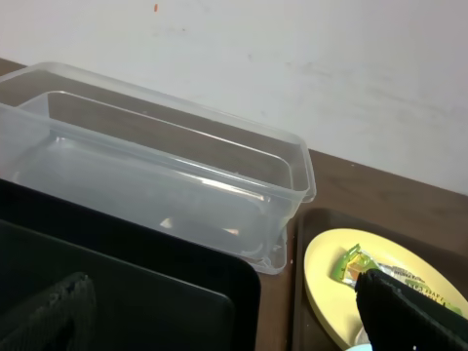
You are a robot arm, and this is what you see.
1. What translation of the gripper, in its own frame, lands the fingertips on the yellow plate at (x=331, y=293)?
Right: 0.108 meters, down: 0.173 meters and forward: 0.162 meters
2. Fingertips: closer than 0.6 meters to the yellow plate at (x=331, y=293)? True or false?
True
